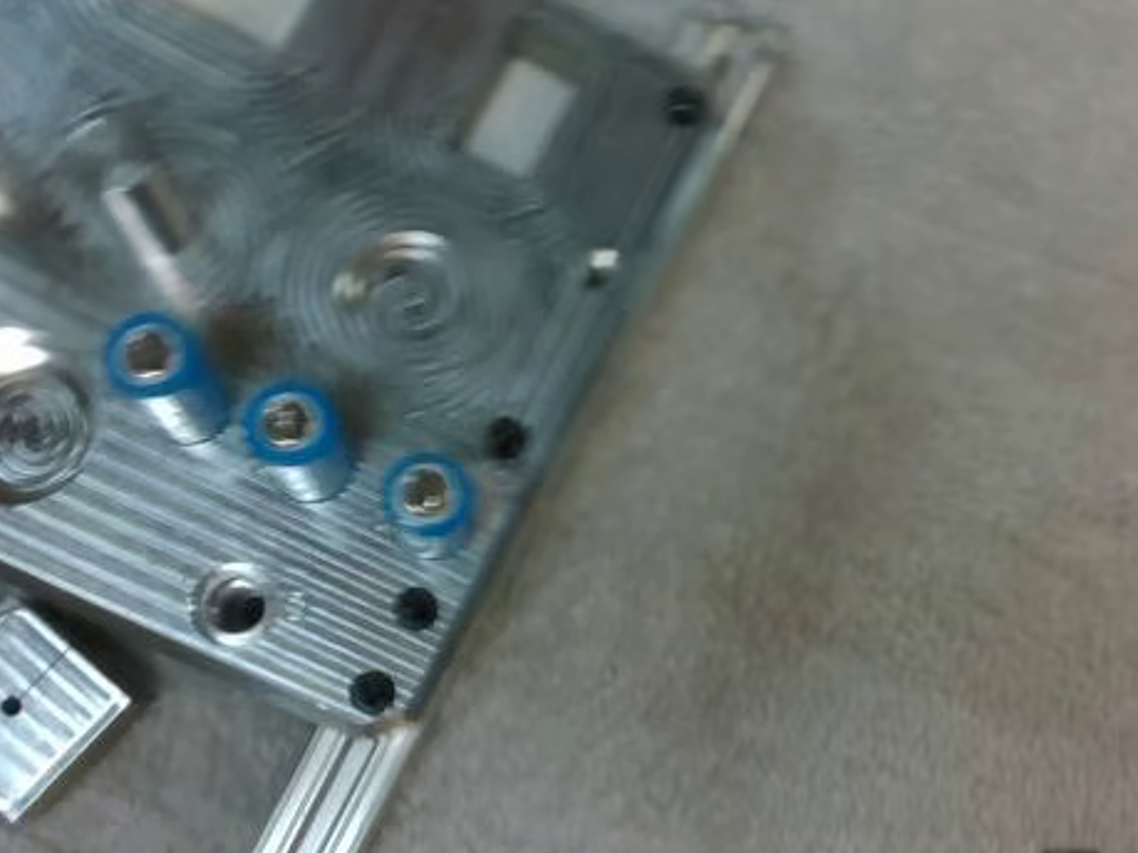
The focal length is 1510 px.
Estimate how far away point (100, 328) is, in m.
0.352
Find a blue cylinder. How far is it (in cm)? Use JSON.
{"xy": [296, 435], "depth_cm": 31.3}
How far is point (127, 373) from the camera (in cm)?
30.6
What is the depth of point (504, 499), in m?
0.362
